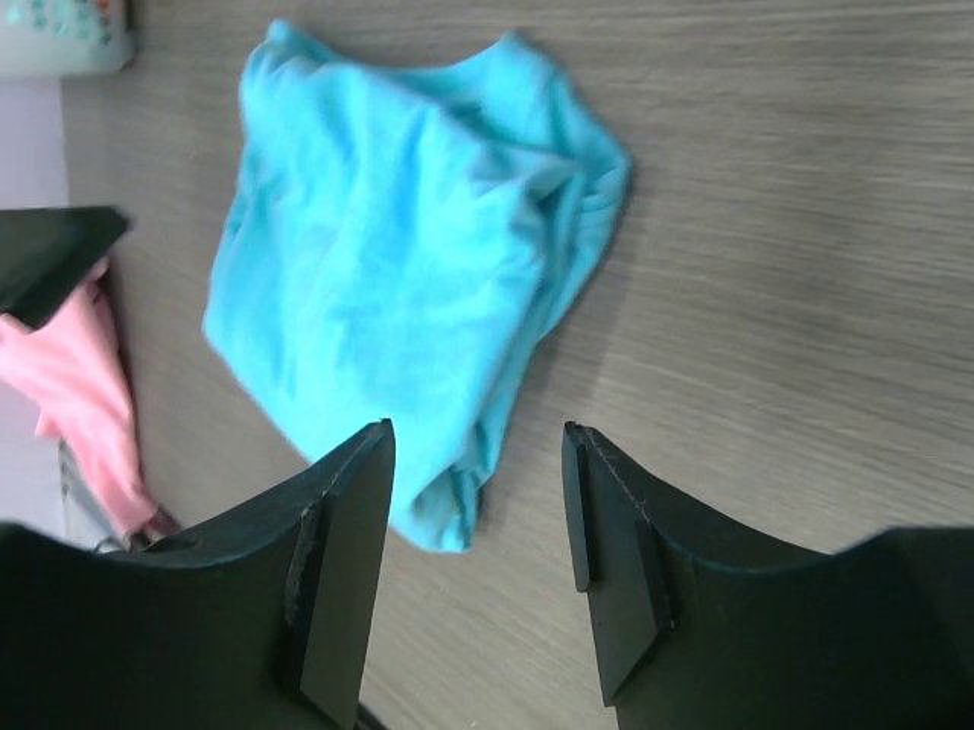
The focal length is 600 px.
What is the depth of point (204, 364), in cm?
44.6
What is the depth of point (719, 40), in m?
0.19
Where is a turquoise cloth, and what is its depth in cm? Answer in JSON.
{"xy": [423, 213], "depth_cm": 23.7}
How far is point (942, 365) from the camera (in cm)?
16.8
